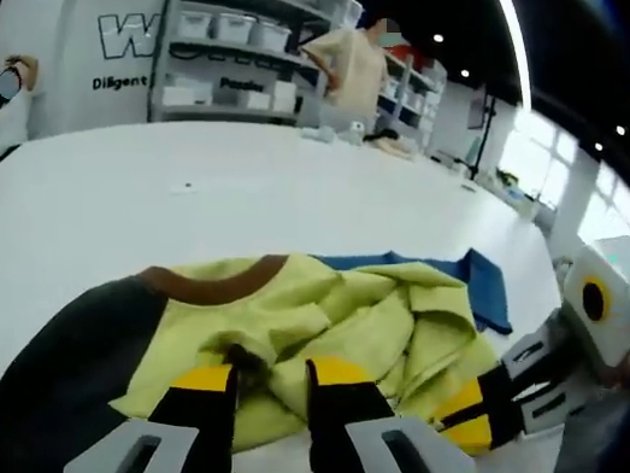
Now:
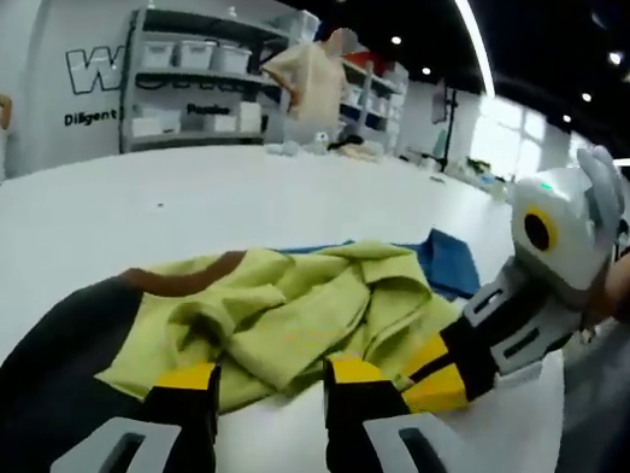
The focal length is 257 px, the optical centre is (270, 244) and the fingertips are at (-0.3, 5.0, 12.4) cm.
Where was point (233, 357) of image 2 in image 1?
[270, 389]
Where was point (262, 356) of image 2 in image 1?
[300, 388]
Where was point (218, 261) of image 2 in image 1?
[256, 266]
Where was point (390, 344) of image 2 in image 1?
[428, 384]
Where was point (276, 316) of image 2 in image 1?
[319, 346]
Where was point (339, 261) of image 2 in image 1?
[386, 282]
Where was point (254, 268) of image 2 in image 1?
[299, 284]
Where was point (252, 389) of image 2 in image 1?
[288, 423]
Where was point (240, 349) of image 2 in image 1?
[280, 381]
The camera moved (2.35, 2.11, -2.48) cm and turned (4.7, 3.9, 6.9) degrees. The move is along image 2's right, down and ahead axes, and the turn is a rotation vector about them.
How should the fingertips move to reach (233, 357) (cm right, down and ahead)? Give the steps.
Match in image 1: (270, 389)
Lens distortion: too large to triangulate
Estimated depth ≈ 15.0 cm
Right of the camera ≈ -2.4 cm
Down from the camera ≈ 7.2 cm
Offset = (right, down, depth) - fingertips = (-2.4, 7.2, 15.0) - (-0.3, 5.0, 12.4) = (-2.1, 2.2, 2.6) cm
Between the fingers? no
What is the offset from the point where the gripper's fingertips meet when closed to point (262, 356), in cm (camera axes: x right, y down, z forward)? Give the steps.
Match in image 1: (300, 388)
Lens distortion: too large to triangulate
Estimated depth ≈ 14.1 cm
Right of the camera ≈ -0.5 cm
Down from the camera ≈ 6.6 cm
Offset = (right, down, depth) - fingertips = (-0.5, 6.6, 14.1) - (-0.3, 5.0, 12.4) = (-0.2, 1.6, 1.7) cm
Between the fingers? no
